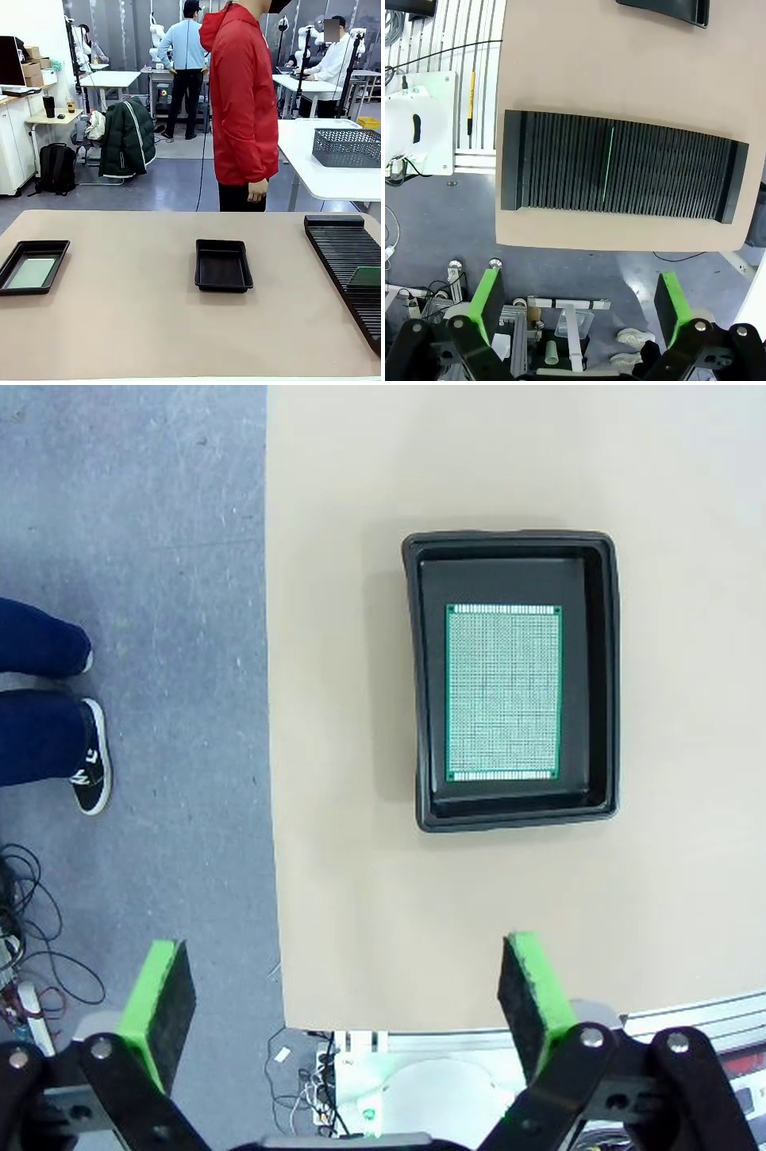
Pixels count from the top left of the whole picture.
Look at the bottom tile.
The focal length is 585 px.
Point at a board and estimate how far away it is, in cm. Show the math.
Pixel: (503, 689)
Edge pixels: (503, 780), (504, 605)
Size in pixels = √((504 - 503)² + (780 - 605)²) = 175 px
Actual size ≈ 12.0 cm
Distance = focal length × actual size / size in pixels = 585 × 12.0 / 175 = 40.1 cm
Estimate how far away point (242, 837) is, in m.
1.35
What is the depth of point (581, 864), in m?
0.41
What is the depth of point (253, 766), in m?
1.31
